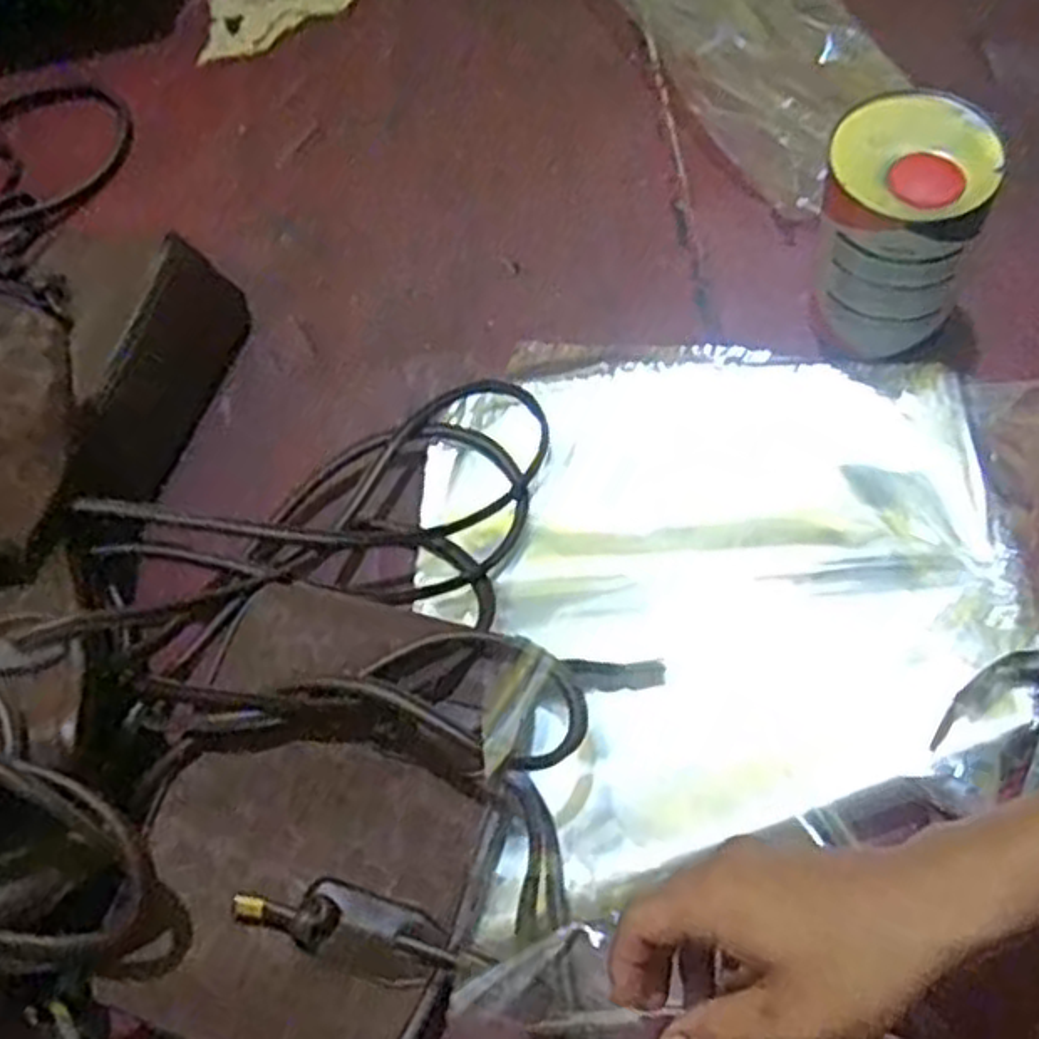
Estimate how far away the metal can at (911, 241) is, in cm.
64.0
